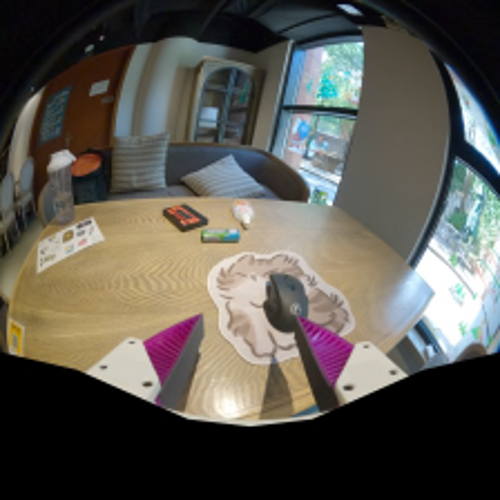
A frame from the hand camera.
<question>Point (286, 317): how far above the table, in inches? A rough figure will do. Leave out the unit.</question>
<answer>1</answer>
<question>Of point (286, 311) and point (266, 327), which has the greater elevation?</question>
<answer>point (286, 311)</answer>
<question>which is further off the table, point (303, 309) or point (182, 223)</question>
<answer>point (303, 309)</answer>
